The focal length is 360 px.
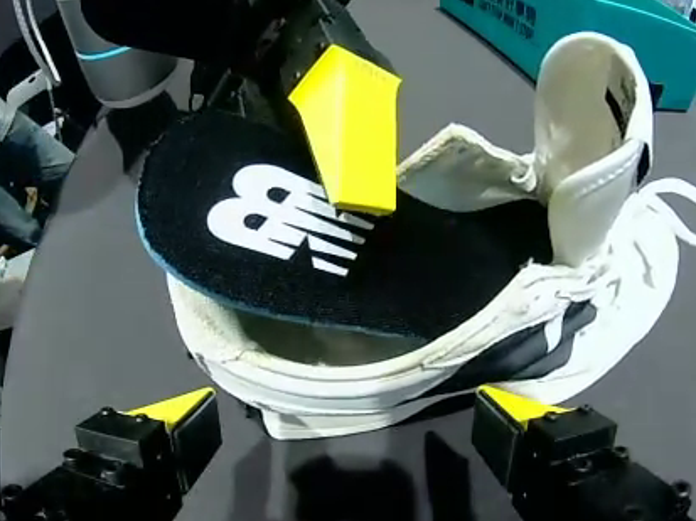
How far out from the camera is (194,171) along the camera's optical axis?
0.246 feet

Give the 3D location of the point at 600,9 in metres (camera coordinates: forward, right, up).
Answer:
(0.208, 0.238, 0.238)

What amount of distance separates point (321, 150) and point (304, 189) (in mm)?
13

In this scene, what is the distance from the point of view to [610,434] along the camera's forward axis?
60mm

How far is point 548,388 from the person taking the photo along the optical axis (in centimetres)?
15.7

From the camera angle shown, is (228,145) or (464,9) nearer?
(228,145)

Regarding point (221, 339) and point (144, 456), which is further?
point (221, 339)

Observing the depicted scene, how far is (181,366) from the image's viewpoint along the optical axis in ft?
0.68

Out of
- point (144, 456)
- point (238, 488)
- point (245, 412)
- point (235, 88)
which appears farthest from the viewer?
point (245, 412)

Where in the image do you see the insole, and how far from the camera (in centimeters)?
(307,240), 8.4 centimeters

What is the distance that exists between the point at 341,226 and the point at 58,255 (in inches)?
13.97

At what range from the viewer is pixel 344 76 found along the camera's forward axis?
77 mm

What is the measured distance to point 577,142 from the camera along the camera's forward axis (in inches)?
4.17

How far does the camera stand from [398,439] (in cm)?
17.4

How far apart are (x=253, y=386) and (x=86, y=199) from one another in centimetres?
36.1

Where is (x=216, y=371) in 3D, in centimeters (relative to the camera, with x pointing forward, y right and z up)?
(10.8, -4.3, -3.6)

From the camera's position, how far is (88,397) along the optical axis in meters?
0.20

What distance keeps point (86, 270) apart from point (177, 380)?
15.9cm
